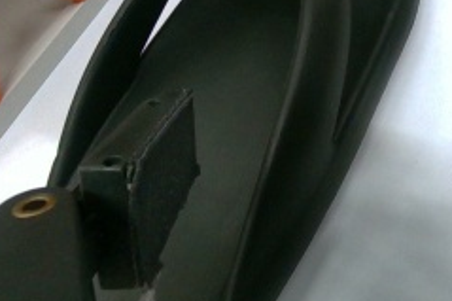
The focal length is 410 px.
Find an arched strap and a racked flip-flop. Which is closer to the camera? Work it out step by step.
Arched strap: at (320, 46), depth ≈ 14.3 cm
Racked flip-flop: at (243, 97), depth ≈ 17.8 cm
Depths: 14.3 < 17.8
Closer to the camera: arched strap
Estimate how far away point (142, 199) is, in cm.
7.3
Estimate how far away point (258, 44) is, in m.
0.19
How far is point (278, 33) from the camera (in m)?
0.20
